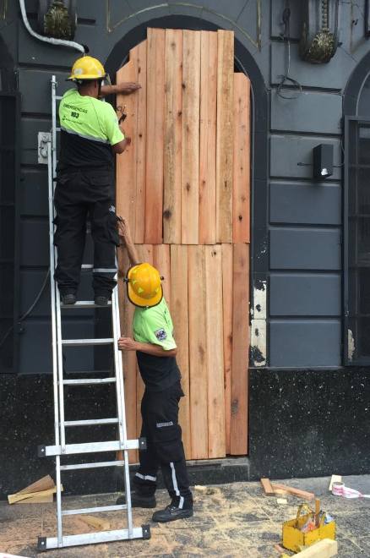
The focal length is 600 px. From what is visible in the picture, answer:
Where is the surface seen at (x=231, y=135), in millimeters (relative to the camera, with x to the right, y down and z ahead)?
(443, -1352, 5625)

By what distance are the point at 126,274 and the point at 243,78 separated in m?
2.22

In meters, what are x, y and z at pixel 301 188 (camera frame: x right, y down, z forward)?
(1.13, -0.87, 5.77)

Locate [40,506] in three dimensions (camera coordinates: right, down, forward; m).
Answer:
(-1.20, 1.89, 4.95)

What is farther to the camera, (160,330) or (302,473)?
(302,473)

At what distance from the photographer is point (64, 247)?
462cm

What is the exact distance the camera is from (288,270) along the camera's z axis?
575cm

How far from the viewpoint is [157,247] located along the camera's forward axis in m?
5.47

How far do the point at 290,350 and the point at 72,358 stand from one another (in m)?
2.06

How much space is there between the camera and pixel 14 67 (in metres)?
5.18

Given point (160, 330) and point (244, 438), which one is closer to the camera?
point (160, 330)

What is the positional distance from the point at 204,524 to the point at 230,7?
4617 mm

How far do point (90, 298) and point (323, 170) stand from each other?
2.48m

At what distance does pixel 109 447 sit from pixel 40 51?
3403 mm

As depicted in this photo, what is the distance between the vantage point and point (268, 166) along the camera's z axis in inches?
225

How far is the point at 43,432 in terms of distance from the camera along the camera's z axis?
5.13m

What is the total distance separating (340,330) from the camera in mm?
5852

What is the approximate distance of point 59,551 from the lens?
4105 mm

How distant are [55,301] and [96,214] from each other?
0.76 m

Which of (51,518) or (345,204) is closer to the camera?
(51,518)

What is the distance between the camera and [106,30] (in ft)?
17.6
